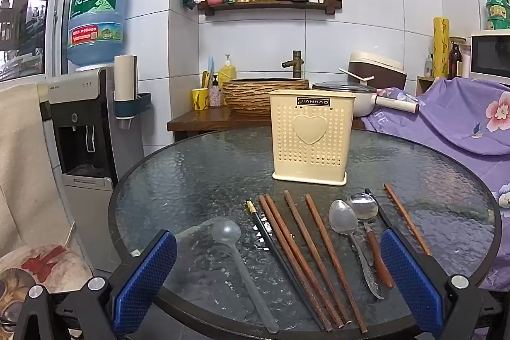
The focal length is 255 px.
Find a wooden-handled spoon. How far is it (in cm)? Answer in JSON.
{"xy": [364, 208], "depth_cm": 32.8}
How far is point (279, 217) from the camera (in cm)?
33.3
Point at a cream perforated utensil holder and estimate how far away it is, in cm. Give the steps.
Pixel: (309, 136)
Edges: (272, 132), (349, 139)
Apparent size = sqrt((349 - 272)**2 + (139 - 132)**2) = 77 px
Physical size ~ 13.0 cm
Distance = focal length * physical size / apparent size = 255 * 13.0 / 77 = 43.1 cm
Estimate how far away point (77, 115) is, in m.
0.723
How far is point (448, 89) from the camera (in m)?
0.994
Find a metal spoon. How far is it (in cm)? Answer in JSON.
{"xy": [341, 222], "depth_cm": 30.7}
